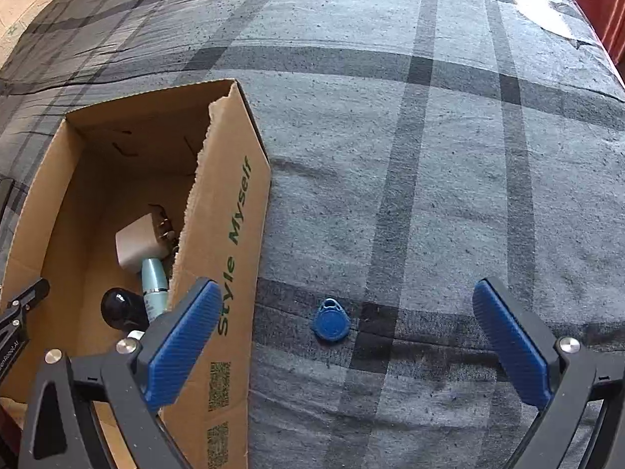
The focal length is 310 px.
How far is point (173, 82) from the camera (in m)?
0.369
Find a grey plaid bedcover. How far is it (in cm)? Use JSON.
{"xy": [450, 127], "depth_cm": 30.2}
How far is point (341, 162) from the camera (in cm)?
28.3
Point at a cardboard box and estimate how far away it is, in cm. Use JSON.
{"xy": [184, 150], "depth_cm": 25.6}
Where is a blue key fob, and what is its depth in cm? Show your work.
Pixel: (331, 321)
Opposite edges: (316, 313), (349, 330)
Size in pixels = √((349 − 316)² + (330 − 313)²) = 37 px
Physical size ≈ 2.7 cm
Distance = focal length × physical size / size in pixels = 310 × 2.7 / 37 = 22.6 cm
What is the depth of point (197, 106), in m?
0.210
